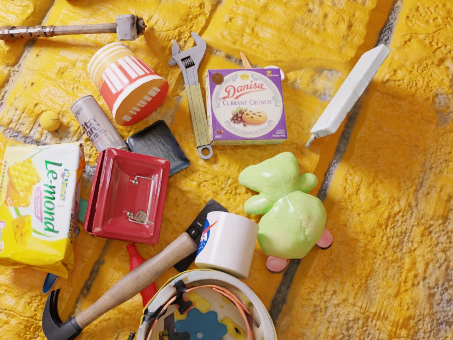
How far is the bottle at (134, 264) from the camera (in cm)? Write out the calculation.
Opposite edges: (130, 243), (150, 299)
Physical size ≈ 10.8 cm
Apparent size = sqrt((150 - 130)^2 + (299 - 243)^2) = 59 px
Focal length ≈ 490 px
Depth = focal length * physical size / apparent size = 490 * 10.8 / 59 = 89.7 cm
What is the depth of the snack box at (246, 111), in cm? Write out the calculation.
Opposite edges: (206, 106), (283, 106)
Physical size ≈ 14.9 cm
Apparent size = 283 - 206 = 77 px
Depth = focal length * physical size / apparent size = 490 * 14.9 / 77 = 94.8 cm
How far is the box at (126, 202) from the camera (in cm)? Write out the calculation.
Opposite edges: (136, 153), (119, 240)
Physical size ≈ 15.8 cm
Apparent size = sqrt((136 - 119)^2 + (240 - 153)^2) = 89 px
Depth = focal length * physical size / apparent size = 490 * 15.8 / 89 = 87.0 cm
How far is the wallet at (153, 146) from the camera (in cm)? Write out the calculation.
Opposite edges: (143, 129), (171, 176)
Physical size ≈ 10.7 cm
Apparent size = sqrt((171 - 143)^2 + (176 - 129)^2) = 55 px
Depth = focal length * physical size / apparent size = 490 * 10.7 / 55 = 95.3 cm
